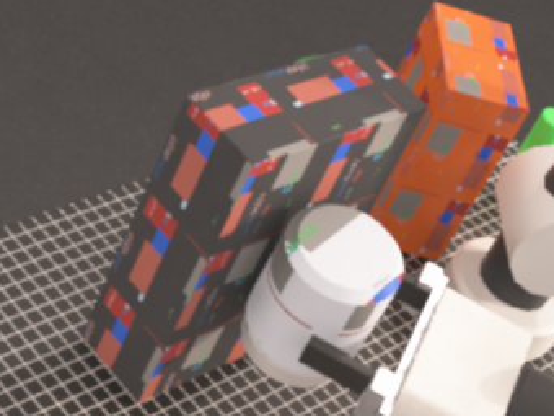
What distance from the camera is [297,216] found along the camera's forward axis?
0.94 metres

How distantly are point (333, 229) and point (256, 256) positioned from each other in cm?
6.1

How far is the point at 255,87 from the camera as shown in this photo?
93.6cm

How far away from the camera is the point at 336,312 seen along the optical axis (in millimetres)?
917

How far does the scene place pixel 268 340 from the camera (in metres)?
0.95

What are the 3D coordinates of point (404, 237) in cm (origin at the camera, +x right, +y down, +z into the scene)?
(9.4, 2.2, 119.9)

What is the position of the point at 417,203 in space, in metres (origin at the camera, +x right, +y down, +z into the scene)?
(0.101, -0.003, 1.177)

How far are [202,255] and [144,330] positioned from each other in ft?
0.27

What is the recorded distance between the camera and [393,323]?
1.15 meters

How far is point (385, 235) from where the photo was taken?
946 mm

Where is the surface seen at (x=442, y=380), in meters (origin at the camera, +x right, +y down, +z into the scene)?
(0.094, 0.098, 0.934)

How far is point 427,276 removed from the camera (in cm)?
98.4

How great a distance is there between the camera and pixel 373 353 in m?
1.12

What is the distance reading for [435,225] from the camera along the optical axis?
1.19 m
